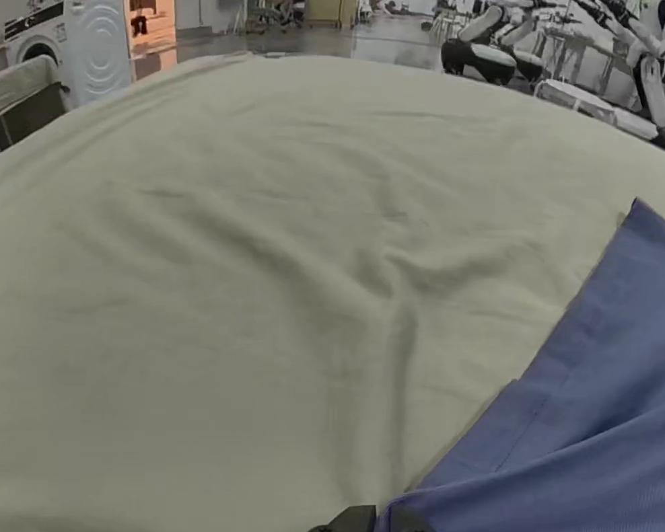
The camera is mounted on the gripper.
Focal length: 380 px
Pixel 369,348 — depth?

About 175 millimeters.

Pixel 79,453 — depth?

About 128 millimeters.

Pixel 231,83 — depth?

About 610 millimeters.

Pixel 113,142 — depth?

About 403 millimeters.

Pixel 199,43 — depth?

About 5398 millimeters.

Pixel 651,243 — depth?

About 283 millimeters.

